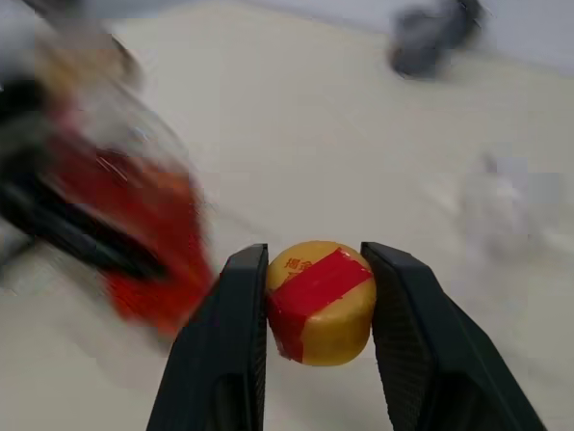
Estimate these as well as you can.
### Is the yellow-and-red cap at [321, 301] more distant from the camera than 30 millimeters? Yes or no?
yes

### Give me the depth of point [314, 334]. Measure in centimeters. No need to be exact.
8 centimeters

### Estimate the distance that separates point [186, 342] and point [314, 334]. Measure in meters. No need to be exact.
0.03 meters

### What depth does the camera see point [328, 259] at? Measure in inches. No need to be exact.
3 inches

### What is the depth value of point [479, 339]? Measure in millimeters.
65 millimeters

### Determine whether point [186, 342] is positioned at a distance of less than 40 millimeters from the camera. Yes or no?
no

